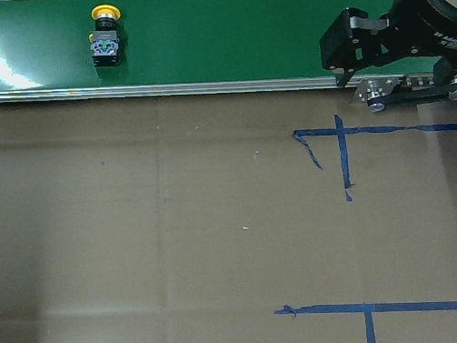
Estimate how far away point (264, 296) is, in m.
0.790
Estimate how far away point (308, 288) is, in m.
0.792
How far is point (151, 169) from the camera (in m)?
0.868
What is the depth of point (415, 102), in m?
0.860
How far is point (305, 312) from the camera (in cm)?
77.7
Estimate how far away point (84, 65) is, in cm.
86.3
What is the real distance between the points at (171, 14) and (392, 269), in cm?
44.7
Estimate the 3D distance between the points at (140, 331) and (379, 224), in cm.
33.6
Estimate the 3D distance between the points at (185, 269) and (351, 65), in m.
0.363
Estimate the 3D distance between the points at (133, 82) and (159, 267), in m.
0.246
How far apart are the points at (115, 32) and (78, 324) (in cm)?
38.3
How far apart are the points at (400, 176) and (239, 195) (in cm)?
21.5
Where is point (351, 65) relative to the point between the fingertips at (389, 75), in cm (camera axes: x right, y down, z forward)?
-5.1, -0.3, -4.7
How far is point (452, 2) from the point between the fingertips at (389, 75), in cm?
18.0
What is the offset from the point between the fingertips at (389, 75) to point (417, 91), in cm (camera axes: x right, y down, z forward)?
13.0, -0.8, 24.4
